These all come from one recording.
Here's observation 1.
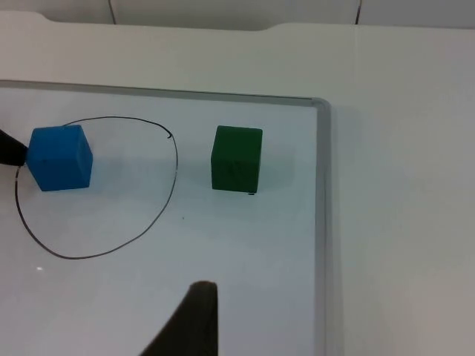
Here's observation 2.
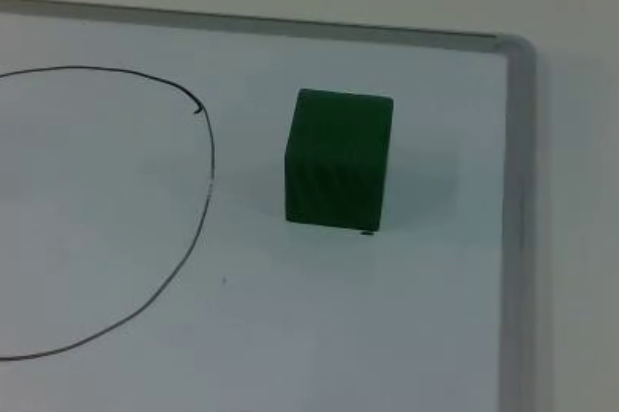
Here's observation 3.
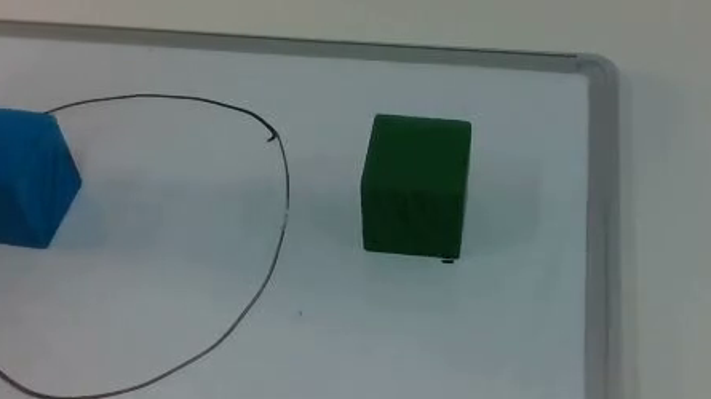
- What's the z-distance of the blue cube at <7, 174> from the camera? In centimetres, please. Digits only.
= 45.5
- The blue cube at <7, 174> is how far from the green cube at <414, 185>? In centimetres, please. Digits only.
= 18.9
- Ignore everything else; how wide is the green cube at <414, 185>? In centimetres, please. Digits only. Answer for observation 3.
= 5.0
